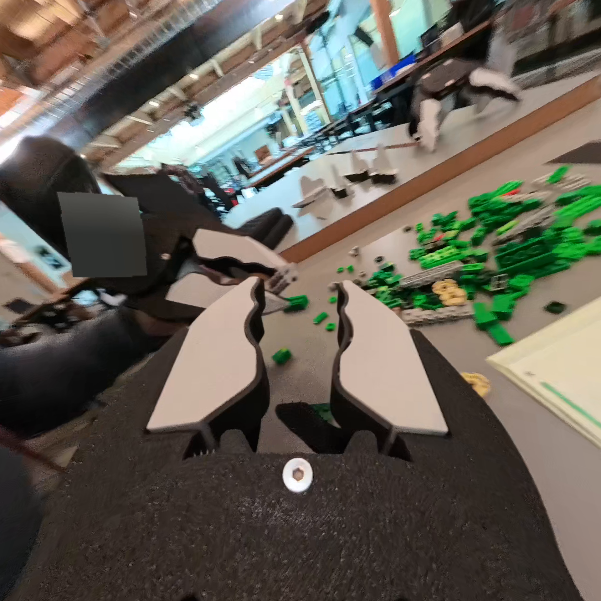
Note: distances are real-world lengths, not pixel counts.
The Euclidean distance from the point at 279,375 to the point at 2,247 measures 621.4 cm.
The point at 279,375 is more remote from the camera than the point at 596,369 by 10.7 cm.
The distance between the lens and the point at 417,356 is 8.1 cm.
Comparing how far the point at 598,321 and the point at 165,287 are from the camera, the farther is the point at 165,287.
